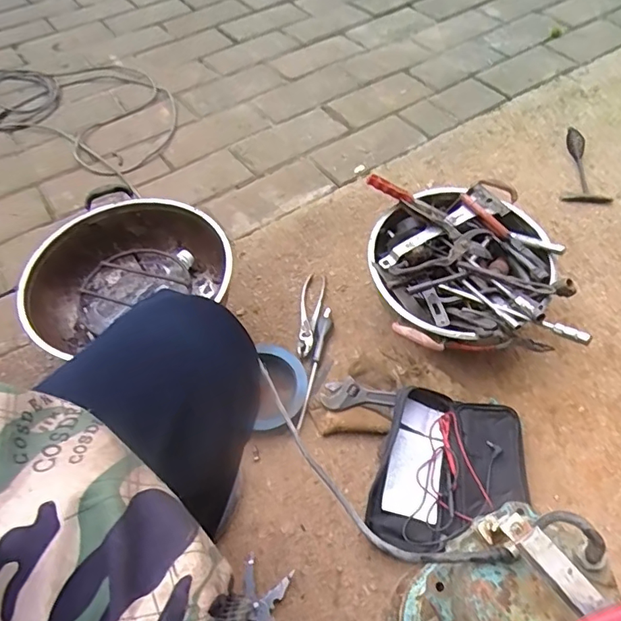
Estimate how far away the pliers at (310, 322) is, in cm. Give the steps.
Opposite edges: (314, 274), (302, 359)
True size across the line of sight ≈ 17.1 cm
Size in pixels = √((314 − 302)² + (359 − 274)²) = 86 px
Focal length ≈ 500 px
Distance = focal length × true size ÷ size in pixels = 500 × 17.1 ÷ 86 = 99.4 cm
